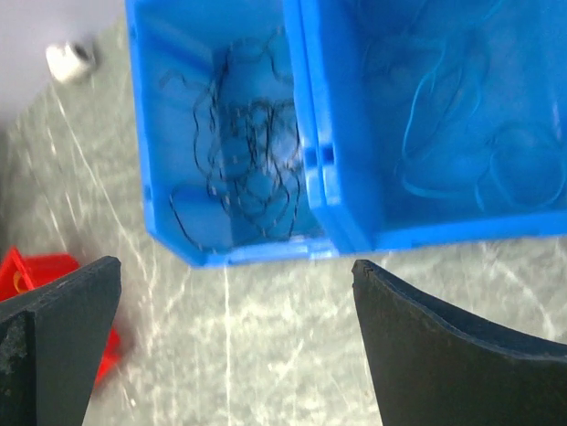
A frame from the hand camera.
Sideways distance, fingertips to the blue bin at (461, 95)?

Right by 170 millimetres

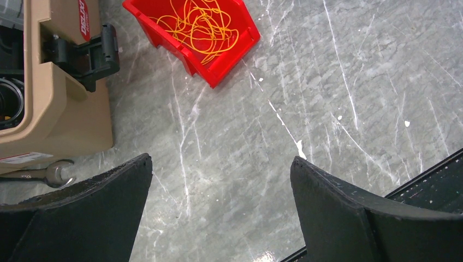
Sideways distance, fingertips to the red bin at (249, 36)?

Right by 34 millimetres

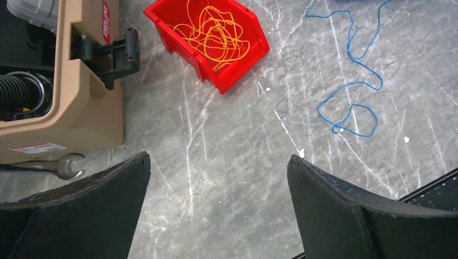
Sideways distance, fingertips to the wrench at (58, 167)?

Left by 273 millimetres

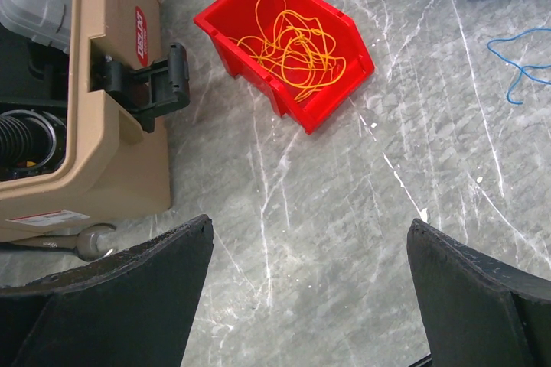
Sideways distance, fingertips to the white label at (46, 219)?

Left by 272 millimetres

